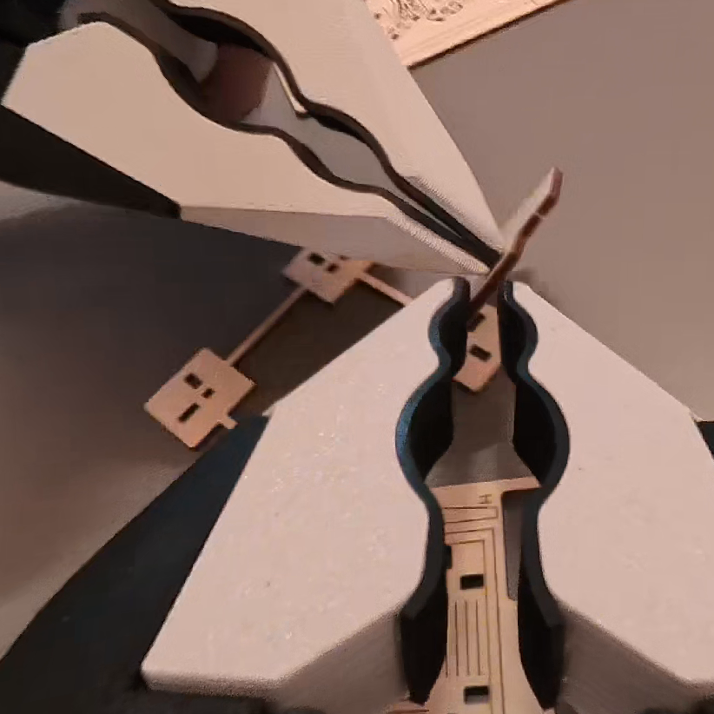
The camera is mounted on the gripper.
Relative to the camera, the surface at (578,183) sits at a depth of 0.221 meters.
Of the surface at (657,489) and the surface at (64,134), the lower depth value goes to the surface at (657,489).
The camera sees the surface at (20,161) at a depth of 0.156 meters.
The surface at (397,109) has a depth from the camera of 0.141 meters.
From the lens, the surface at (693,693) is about 0.059 meters away.
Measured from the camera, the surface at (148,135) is 0.150 meters away.
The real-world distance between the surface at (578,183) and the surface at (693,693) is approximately 0.189 meters.
